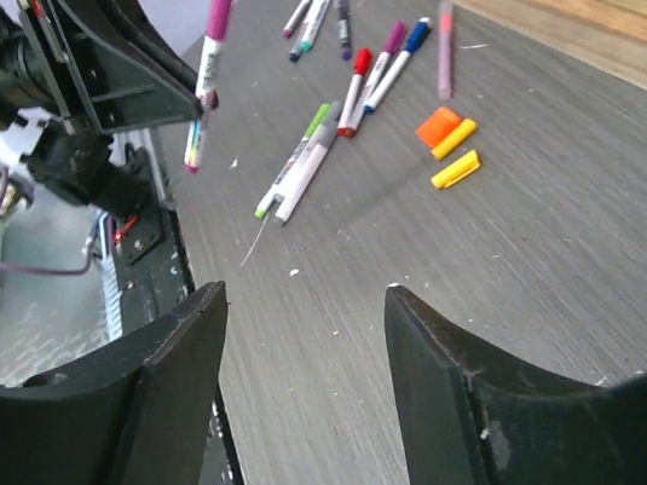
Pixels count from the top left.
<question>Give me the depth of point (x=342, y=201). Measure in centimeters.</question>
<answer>45.4 centimeters</answer>
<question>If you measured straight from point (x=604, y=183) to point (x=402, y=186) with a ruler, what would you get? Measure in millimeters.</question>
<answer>155 millimeters</answer>
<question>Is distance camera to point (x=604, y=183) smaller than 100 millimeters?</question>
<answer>no</answer>
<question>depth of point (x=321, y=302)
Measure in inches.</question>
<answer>16.5 inches</answer>
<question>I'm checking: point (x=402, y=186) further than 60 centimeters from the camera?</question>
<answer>no</answer>
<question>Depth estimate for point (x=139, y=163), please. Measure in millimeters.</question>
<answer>670 millimeters</answer>
